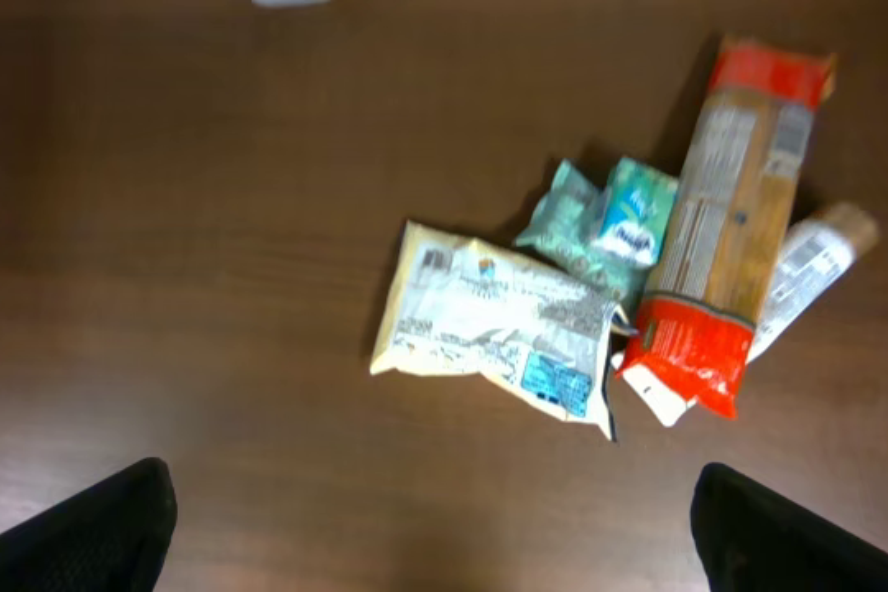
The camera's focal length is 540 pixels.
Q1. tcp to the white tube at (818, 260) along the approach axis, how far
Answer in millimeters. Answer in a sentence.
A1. The gripper's remaining advance to be level with the white tube at (818, 260) is 302 millimeters.

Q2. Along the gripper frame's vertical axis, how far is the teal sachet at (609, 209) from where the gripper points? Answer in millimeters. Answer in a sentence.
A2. In gripper coordinates, the vertical correction needed to align with the teal sachet at (609, 209) is 41 millimeters down.

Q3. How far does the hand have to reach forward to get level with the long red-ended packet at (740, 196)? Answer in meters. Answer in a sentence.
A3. The along-axis distance from the fingertips to the long red-ended packet at (740, 196) works out to 0.327 meters.

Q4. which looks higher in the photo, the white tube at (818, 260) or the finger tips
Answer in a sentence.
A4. In the photo, the white tube at (818, 260) appears higher than the finger tips.

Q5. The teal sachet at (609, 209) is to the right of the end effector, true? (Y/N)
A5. Y

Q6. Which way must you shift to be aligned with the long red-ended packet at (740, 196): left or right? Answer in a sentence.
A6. To bring the tool in line with the long red-ended packet at (740, 196), nudge it right.

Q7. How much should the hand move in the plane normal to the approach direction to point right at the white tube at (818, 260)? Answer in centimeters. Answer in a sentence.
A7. Aligning the claw with the white tube at (818, 260) in the gripper's frame takes 28.8 centimeters right and 7.1 centimeters down.

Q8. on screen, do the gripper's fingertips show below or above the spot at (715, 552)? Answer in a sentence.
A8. The gripper's fingertips appear above the spot at (715, 552) in the 2D image.

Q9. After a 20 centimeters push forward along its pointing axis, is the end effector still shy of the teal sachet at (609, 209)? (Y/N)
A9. Y

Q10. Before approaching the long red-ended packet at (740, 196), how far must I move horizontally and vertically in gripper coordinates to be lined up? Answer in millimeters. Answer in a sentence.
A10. Aligning the claw with the long red-ended packet at (740, 196) in the gripper frame takes 233 millimeters right and 29 millimeters down.

